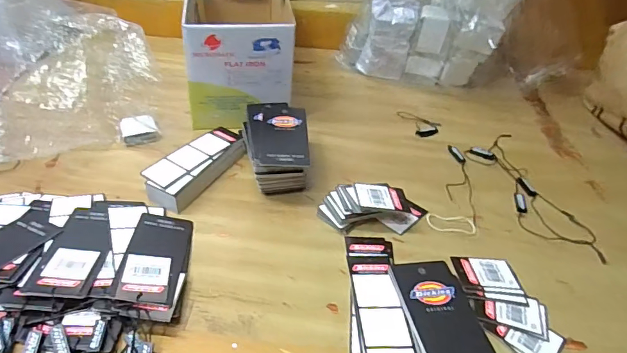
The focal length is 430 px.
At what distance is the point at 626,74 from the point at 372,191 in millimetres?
360

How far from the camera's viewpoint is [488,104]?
0.65 m

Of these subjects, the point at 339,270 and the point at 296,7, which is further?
the point at 296,7

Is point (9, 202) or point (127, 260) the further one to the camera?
point (9, 202)

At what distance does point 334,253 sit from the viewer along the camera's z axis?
395 mm

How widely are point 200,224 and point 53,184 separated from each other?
0.17 m

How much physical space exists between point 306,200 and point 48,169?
289mm

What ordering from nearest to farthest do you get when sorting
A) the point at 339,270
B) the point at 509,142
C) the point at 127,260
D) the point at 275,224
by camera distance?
the point at 127,260
the point at 339,270
the point at 275,224
the point at 509,142

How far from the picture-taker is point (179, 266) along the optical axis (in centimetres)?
35.9

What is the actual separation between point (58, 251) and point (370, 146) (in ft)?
1.18

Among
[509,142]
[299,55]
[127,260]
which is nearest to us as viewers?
[127,260]

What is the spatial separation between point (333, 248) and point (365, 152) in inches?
6.76

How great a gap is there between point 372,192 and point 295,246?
3.66 inches

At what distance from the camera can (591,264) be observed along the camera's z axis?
1.369 feet

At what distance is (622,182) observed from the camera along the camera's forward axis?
0.52 meters

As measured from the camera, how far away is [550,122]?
2.007 feet

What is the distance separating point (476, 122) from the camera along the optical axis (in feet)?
1.98

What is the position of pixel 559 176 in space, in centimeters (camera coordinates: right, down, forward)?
(27.8, 0.0, 52.0)

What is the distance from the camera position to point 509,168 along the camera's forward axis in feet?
1.72

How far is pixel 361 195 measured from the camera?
42.2 cm

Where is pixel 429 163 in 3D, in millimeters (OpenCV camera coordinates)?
(135, -15, 523)

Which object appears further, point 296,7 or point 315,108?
point 296,7

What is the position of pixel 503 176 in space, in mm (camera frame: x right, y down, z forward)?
(213, 0, 511)
